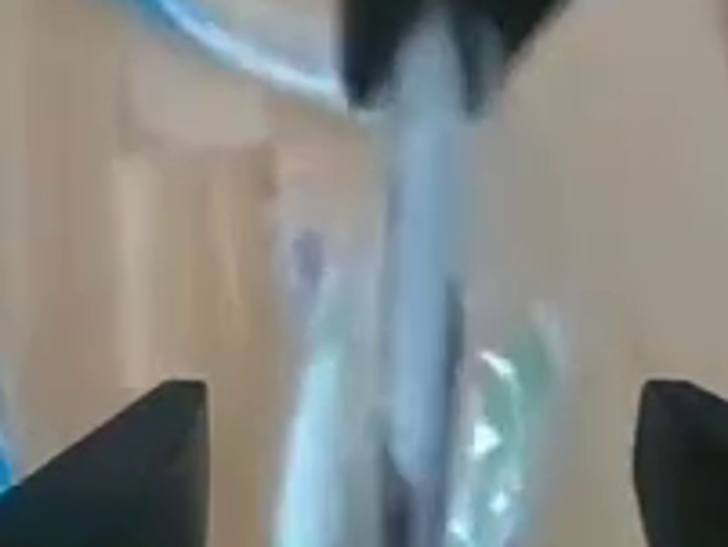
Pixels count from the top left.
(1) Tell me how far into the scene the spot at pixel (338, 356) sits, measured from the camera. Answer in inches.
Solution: 12
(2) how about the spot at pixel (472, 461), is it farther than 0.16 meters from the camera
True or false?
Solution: True
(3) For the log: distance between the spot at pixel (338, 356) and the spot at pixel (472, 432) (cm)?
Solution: 4
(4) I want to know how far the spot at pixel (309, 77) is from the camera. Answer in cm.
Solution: 34
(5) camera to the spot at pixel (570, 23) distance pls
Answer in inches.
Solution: 14
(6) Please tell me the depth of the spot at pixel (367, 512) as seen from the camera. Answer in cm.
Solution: 29
